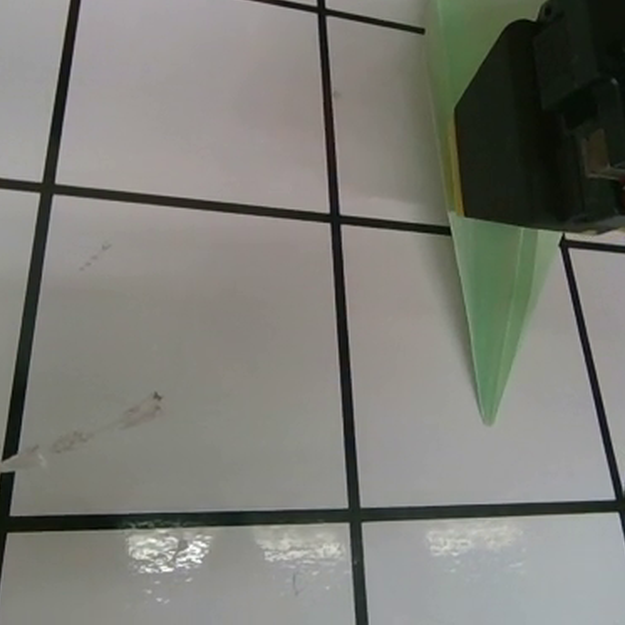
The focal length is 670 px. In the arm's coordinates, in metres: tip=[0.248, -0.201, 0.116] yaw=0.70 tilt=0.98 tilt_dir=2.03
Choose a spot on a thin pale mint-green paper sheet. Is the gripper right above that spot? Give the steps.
Thin pale mint-green paper sheet: pixel (501, 260)
Where the gripper would land: (180, 516)
Error right in the picture ≈ 0.115 m
Error up in the picture ≈ 0.093 m
Picture right, in the arm's axes = (cos(yaw), sin(yaw)) = (cos(0.70), sin(0.70)) = (0.765, 0.644)
Picture up, in the arm's axes = (-sin(yaw), cos(yaw)) = (-0.644, 0.765)
Move = error right × picture right + error up × picture up = 0.115 × (0.765, 0.644) + 0.093 × (-0.644, 0.765) = (0.028, 0.145) m
Goal = tip + move = (0.248, -0.201) + (0.028, 0.145) = (0.276, -0.056) m
Distance to move = √(0.028² + 0.145²) = 0.148 m
Lined up (within 0.02 m)? 0.148 ≥ 0.02, so no
